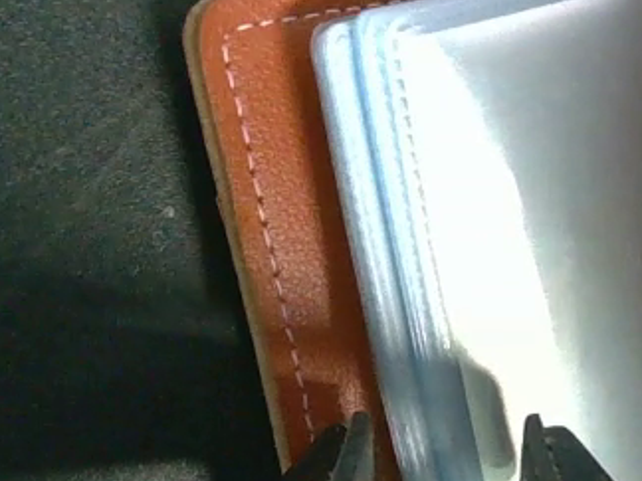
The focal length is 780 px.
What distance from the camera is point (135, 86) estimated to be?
8.4cm

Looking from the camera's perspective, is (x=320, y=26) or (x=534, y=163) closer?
(x=320, y=26)

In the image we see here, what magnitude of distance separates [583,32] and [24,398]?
0.08m

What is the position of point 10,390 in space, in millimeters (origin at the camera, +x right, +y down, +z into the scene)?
(-30, 14, 82)

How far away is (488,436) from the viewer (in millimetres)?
105

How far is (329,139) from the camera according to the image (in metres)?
0.09

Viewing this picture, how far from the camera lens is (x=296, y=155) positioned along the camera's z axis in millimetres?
88

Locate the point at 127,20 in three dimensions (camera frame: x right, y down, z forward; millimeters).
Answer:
(-20, -23, 83)

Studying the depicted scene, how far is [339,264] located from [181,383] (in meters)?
0.02

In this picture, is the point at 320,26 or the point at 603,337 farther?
the point at 603,337

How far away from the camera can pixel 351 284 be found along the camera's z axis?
0.305ft

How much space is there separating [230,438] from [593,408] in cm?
5.8

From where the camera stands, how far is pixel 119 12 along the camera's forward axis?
0.08 metres

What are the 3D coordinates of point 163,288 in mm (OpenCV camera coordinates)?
(-17, 5, 88)

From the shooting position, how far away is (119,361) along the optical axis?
87mm

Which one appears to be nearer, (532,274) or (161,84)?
(161,84)

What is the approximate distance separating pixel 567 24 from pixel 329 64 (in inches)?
1.61

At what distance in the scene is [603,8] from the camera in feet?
0.35

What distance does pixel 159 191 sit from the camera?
8.6 cm

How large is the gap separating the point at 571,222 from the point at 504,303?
17 mm

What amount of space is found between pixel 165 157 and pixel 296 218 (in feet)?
0.05
